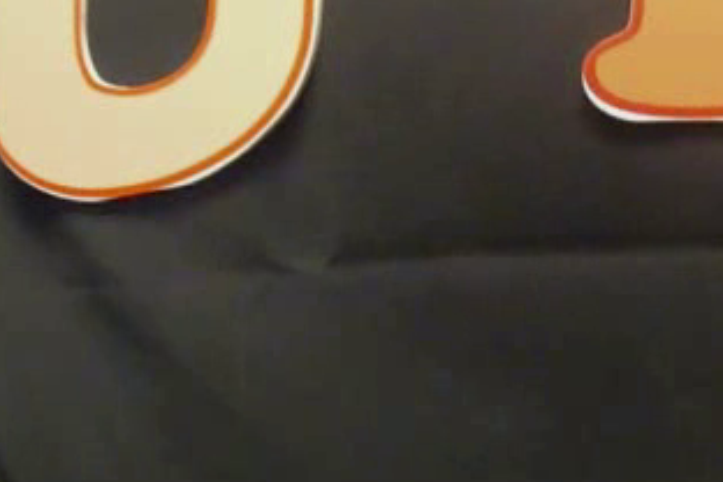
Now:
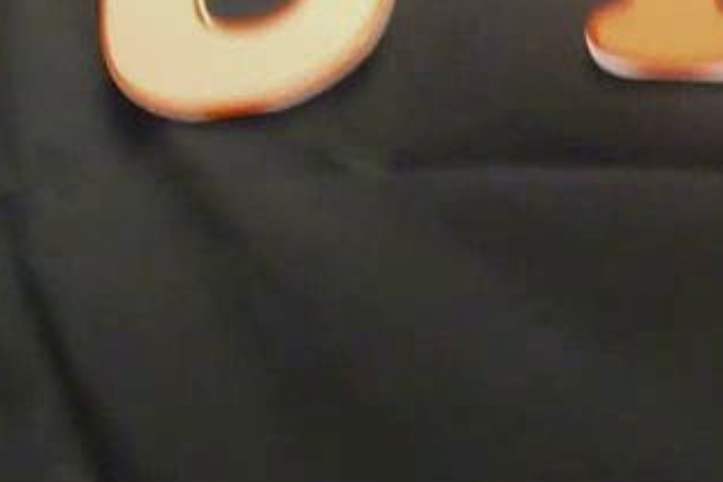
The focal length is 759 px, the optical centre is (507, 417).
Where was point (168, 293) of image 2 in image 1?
[97, 409]
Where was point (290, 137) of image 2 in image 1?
[212, 223]
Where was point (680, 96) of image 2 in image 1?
[707, 148]
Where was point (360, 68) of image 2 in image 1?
[284, 124]
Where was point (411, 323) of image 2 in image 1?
[383, 448]
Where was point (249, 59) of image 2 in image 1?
[150, 122]
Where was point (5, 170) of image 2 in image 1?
out of view
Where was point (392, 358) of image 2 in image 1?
out of view
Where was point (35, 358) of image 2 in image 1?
out of view
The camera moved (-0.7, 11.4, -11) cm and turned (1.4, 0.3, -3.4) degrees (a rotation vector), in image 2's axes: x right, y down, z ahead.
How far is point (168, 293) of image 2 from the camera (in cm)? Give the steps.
In image 1: (97, 409)
Lens distortion: too large to triangulate
Estimated depth ≈ 62.3 cm
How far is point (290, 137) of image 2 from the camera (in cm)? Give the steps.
In image 1: (212, 223)
Lens distortion: too large to triangulate
Estimated depth ≈ 55.2 cm
